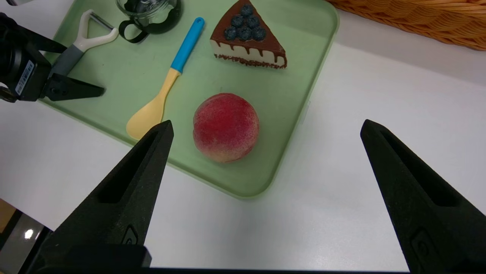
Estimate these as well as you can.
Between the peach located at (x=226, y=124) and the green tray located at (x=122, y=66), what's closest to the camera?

the peach

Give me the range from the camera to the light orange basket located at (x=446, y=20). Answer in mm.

approximately 248 mm

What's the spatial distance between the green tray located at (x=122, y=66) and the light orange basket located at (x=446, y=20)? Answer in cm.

approximately 39.3 cm

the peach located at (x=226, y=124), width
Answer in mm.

approximately 67 mm

